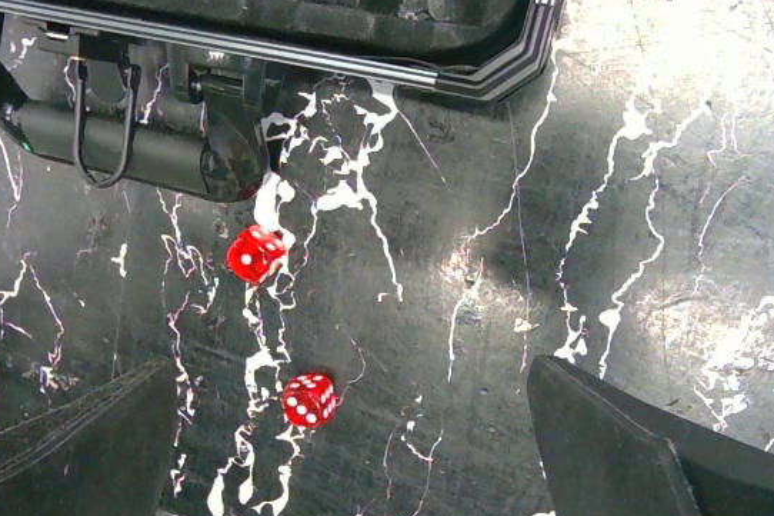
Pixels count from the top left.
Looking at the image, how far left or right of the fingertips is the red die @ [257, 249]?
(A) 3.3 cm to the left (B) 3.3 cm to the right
(A)
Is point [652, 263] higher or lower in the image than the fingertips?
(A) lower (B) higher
(B)
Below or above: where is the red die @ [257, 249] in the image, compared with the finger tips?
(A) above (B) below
(A)
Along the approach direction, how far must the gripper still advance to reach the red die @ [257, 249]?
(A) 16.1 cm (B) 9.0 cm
(B)
